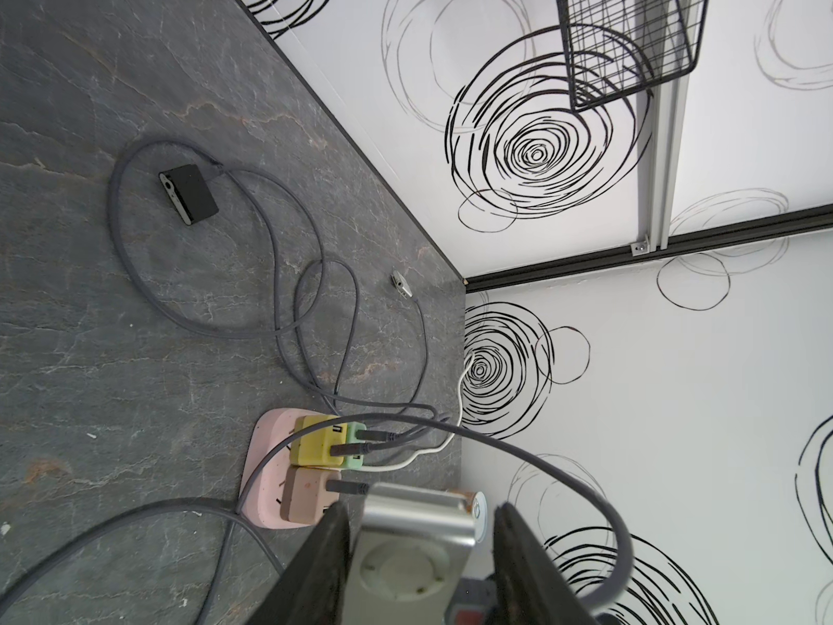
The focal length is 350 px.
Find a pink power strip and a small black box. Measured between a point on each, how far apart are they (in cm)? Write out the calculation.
Pink power strip: pixel (264, 502), depth ≈ 29.8 cm
Small black box: pixel (189, 192), depth ≈ 28.9 cm
Gap across the image ≈ 25.1 cm
Depth gap = 29.8 − 28.9 = 0.9 cm
Distance = √(gap across the image² + depth gap²) = √(25.1² + 0.9²) = 25.1 cm
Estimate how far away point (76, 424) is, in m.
0.221
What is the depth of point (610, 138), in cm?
54.0
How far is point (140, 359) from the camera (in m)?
0.256
